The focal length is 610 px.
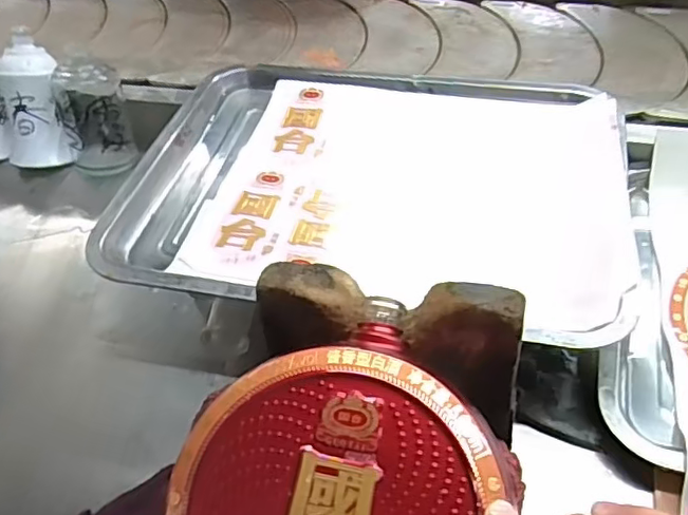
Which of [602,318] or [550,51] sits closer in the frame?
[602,318]

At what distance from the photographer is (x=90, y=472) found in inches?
14.92

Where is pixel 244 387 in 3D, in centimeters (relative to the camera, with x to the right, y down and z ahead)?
(-4.0, 5.3, 25.0)

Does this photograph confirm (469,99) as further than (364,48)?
No

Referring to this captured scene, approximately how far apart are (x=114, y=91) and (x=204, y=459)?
412 millimetres

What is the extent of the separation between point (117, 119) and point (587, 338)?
44.3 cm

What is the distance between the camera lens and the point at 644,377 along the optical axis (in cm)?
37.8

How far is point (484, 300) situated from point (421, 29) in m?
0.45

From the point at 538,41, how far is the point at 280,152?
11.59 inches

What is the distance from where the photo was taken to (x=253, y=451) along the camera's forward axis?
9.47 inches

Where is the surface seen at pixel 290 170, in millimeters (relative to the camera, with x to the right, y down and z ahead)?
(-41, -67, 471)

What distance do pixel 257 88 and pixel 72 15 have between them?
330 mm

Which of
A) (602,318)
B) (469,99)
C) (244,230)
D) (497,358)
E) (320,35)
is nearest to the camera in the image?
(497,358)

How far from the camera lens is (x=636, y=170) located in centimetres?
48.0

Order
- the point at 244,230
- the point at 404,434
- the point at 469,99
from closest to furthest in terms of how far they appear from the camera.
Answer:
the point at 404,434 → the point at 244,230 → the point at 469,99

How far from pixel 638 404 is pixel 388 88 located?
0.32 metres

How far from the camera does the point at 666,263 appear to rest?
0.43 meters

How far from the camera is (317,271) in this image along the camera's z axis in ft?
0.94

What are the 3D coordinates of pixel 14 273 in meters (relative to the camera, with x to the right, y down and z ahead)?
(-0.266, 0.013, 0.504)

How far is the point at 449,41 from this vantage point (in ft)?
2.02

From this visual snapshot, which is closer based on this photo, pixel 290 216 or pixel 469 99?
pixel 290 216

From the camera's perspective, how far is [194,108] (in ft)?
1.67

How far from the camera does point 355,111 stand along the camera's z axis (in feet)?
1.67
